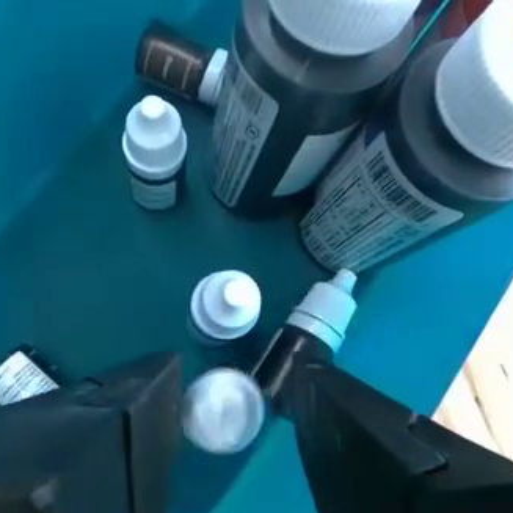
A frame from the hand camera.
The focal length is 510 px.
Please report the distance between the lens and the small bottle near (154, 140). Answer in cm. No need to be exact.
13 centimetres
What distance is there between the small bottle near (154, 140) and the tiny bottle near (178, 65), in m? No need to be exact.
0.04 metres
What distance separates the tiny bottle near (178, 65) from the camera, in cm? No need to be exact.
16 centimetres
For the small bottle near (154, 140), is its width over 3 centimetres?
no
